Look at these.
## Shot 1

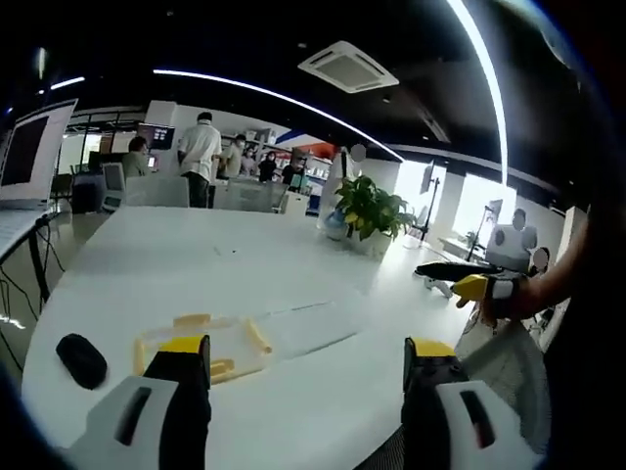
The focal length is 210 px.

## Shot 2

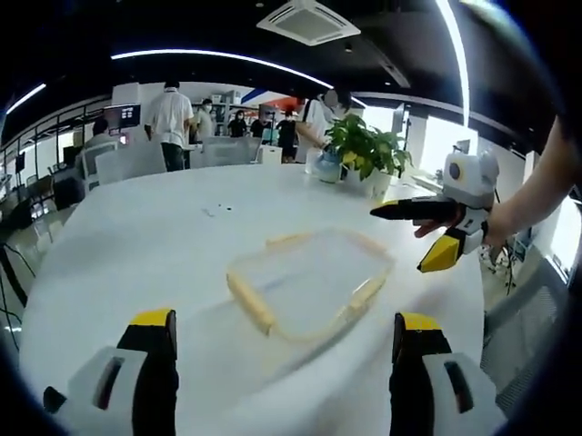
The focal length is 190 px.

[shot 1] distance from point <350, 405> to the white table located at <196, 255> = 0.5 m
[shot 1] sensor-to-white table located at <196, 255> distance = 0.5 m
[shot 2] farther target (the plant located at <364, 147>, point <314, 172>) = point <314, 172>
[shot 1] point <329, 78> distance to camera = 2.3 m
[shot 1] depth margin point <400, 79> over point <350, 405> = 2.0 m
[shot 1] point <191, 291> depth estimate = 0.4 m
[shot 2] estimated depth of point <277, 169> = 1.0 m
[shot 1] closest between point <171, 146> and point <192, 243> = point <192, 243>
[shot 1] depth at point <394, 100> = 3.0 m
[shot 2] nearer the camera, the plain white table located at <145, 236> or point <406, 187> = the plain white table located at <145, 236>
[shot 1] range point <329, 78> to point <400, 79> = 1.1 m
